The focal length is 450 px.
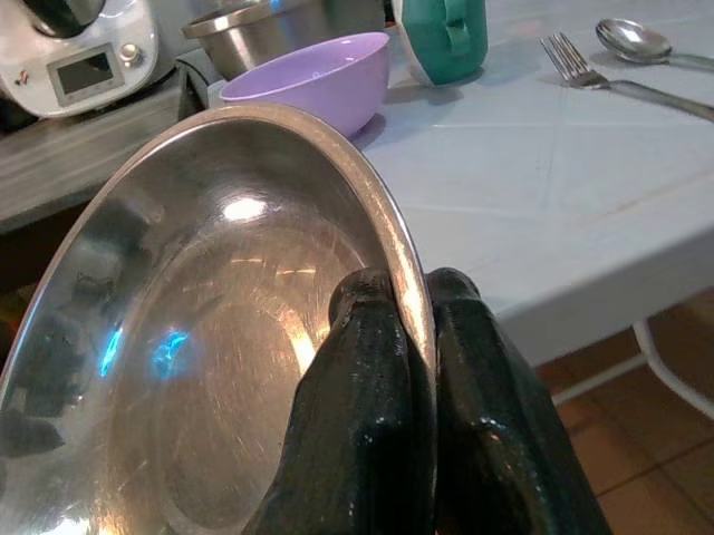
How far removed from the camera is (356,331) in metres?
0.069

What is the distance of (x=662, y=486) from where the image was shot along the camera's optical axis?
794 millimetres

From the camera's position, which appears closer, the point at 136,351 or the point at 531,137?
the point at 136,351

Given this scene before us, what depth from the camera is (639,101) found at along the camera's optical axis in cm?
27.1

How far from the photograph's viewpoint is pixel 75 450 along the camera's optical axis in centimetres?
16.3

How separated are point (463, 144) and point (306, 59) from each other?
0.628ft

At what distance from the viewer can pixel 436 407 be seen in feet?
0.221

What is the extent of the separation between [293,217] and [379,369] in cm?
8.7

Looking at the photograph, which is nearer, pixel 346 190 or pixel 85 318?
pixel 346 190

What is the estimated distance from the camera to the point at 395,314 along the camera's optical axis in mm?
74

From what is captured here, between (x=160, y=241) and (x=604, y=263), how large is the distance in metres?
0.174

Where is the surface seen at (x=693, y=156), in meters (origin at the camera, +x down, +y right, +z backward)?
(-0.051, 0.162, -0.218)

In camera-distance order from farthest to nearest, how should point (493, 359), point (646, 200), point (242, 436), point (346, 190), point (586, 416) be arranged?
point (586, 416), point (646, 200), point (242, 436), point (346, 190), point (493, 359)

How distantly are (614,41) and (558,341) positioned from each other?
26.7 centimetres

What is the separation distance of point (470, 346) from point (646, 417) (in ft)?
3.247

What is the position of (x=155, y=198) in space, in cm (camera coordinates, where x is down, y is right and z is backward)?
(-2.2, -7.2, -15.9)

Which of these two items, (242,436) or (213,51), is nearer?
(242,436)

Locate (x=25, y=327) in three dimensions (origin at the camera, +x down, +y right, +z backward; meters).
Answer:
(0.024, -0.123, -0.164)

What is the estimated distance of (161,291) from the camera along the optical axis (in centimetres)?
17.0

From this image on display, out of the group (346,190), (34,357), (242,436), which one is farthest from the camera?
(34,357)

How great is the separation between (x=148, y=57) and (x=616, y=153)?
2.582 ft

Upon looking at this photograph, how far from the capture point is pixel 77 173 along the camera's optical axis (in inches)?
19.73

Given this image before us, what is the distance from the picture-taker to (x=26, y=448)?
0.517 ft
